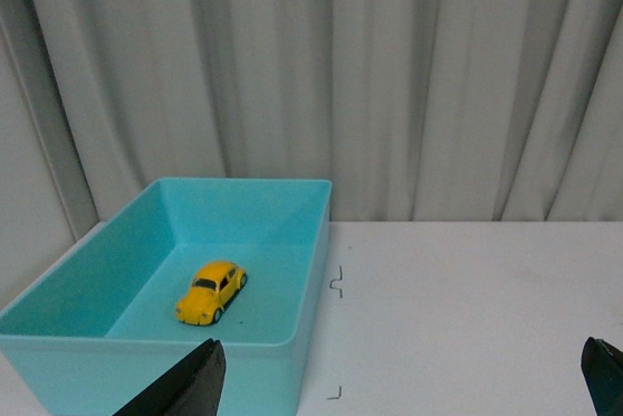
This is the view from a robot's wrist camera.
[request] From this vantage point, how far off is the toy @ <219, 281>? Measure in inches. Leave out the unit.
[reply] 19.1
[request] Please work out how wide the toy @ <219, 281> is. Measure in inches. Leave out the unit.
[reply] 1.8
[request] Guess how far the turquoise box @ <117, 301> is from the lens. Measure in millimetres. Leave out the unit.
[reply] 485
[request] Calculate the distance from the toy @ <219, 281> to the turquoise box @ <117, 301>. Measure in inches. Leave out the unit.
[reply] 4.5
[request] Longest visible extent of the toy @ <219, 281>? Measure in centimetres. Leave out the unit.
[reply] 8.2
